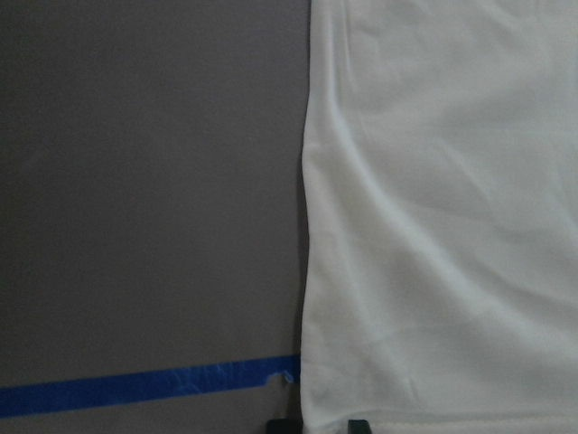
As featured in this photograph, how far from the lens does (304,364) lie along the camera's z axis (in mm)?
157

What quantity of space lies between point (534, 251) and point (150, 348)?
0.523 ft

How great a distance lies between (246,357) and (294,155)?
0.250 feet

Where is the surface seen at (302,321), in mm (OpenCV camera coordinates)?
(5, 38, 157)

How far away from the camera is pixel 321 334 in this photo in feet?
0.517

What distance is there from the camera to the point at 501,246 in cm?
17.5

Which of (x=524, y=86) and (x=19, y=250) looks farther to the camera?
(x=524, y=86)

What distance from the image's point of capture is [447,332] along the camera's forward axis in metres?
0.170

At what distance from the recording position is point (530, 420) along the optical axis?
0.181 m

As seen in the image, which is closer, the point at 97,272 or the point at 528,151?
the point at 97,272

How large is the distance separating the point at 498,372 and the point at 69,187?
180 millimetres

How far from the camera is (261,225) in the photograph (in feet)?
0.501

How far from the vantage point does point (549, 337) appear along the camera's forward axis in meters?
0.182

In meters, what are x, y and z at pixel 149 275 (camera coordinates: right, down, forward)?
(-0.048, 0.019, 0.145)

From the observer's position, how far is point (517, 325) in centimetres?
17.8

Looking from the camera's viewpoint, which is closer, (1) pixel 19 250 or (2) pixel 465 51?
(1) pixel 19 250

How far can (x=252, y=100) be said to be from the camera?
150 millimetres

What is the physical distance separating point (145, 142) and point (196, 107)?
21 millimetres

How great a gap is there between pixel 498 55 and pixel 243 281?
0.454ft

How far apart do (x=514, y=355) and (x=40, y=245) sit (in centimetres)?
18.8

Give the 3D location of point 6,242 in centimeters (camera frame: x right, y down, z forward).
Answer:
(-9.1, 0.8, 13.5)
